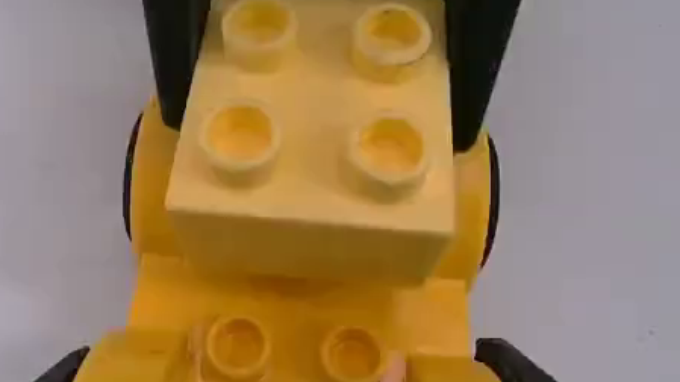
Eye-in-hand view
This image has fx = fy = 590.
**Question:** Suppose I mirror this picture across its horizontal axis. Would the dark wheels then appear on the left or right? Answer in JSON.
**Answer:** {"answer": "right"}

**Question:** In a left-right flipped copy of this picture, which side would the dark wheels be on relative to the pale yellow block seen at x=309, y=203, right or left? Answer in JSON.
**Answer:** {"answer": "left"}

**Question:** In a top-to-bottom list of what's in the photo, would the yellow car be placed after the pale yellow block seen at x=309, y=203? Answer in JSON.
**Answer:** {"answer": "yes"}

